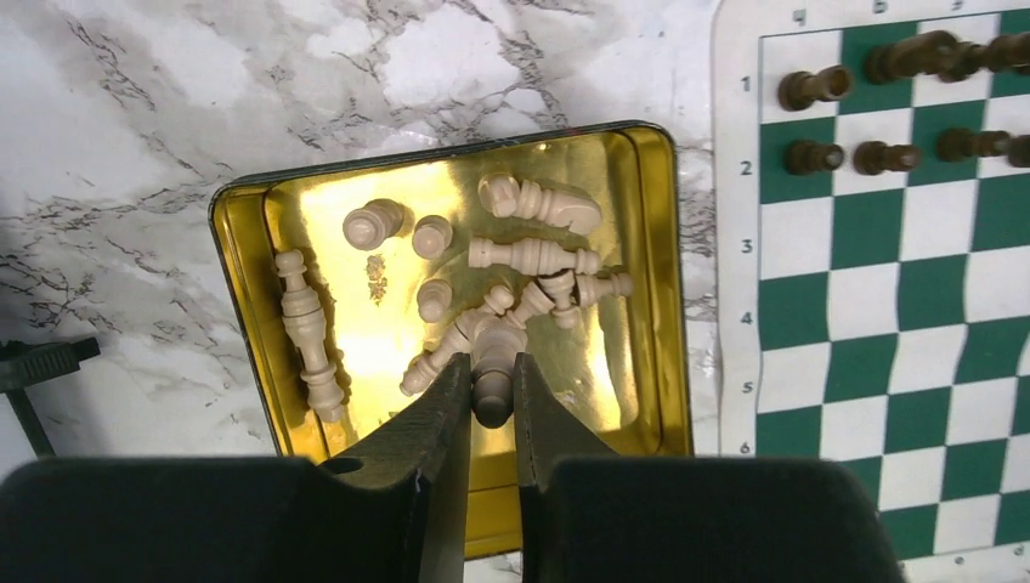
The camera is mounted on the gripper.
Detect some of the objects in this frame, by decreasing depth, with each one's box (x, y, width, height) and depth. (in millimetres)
1. green and white chessboard: [713, 0, 317, 581], 270 mm
2. gold metal tray: [210, 121, 480, 436], 265 mm
3. brown chess piece: [936, 128, 75, 34], 243 mm
4. brown chess piece: [854, 141, 68, 34], 238 mm
5. brown chess piece: [785, 140, 59, 36], 236 mm
6. brown chess piece: [777, 66, 77, 46], 229 mm
7. brown chess piece: [864, 30, 96, 54], 206 mm

